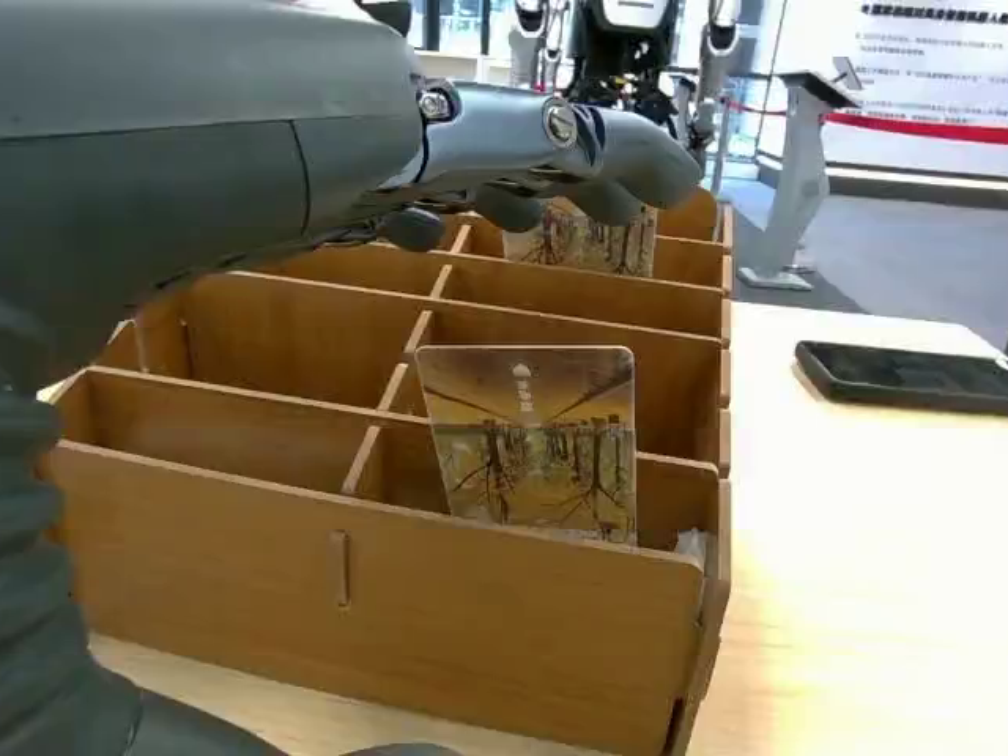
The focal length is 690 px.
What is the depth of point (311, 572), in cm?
18.4
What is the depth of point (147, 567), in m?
0.197
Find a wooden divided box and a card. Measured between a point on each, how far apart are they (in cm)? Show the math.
Wooden divided box: pixel (281, 563), depth ≈ 18.5 cm
Card: pixel (531, 405), depth ≈ 16.6 cm
Difference across the image ≈ 8.0 cm
Depth difference = 18.5 − 16.6 = 1.9 cm
Straight-line distance = √(difference across the image² + depth difference²) = √(8.0² + 1.9²) = 8.2 cm
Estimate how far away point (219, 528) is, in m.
0.185
